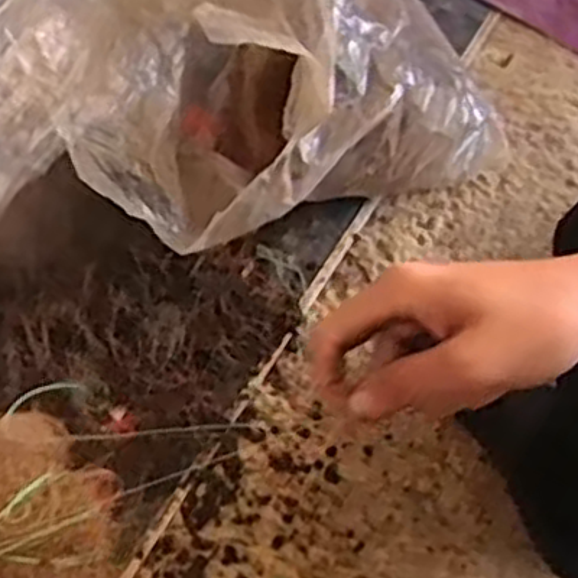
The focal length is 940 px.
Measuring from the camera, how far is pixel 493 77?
93.2 cm

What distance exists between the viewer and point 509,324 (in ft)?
1.137

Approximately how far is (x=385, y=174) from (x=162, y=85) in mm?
200

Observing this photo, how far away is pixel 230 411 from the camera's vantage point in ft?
2.541

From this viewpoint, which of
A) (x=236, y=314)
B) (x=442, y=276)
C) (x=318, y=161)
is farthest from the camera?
(x=236, y=314)

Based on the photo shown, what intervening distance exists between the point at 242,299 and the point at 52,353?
0.538 feet

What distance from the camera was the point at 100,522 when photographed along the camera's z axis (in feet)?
1.314

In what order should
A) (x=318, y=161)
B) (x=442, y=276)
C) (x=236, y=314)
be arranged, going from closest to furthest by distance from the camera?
(x=442, y=276)
(x=318, y=161)
(x=236, y=314)

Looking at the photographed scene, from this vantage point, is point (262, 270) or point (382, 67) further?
point (262, 270)

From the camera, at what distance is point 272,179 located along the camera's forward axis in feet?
2.303

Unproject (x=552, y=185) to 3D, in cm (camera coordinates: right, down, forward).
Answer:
(24.6, -9.7, 88.4)

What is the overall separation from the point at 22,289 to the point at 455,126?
39.3 cm

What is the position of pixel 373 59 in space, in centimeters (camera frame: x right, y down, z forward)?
(6.7, -18.1, 74.1)

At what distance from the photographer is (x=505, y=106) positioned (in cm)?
91.8

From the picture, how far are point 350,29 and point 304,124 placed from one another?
0.106 m

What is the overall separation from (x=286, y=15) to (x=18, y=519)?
43.6 cm

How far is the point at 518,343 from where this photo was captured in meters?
0.345

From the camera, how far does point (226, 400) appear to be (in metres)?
0.776

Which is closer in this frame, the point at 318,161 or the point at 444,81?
the point at 318,161

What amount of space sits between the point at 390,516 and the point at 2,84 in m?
0.466

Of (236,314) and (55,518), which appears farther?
(236,314)

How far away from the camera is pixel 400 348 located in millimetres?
372

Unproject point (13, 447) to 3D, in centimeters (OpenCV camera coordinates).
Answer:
(-11.8, 6.8, 39.8)
